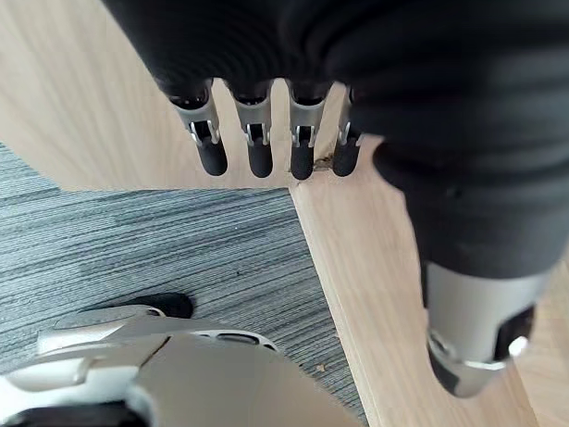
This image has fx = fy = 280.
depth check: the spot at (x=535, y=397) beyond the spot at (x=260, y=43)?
Yes.

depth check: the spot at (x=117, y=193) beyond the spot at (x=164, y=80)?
Yes.

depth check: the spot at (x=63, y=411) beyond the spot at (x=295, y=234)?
No.

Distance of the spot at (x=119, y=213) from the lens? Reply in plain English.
I'd estimate 57 centimetres.

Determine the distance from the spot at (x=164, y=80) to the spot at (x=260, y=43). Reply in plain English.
Best guess: 4 centimetres.

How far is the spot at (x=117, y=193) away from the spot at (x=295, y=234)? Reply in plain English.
Straight line: 38 centimetres.

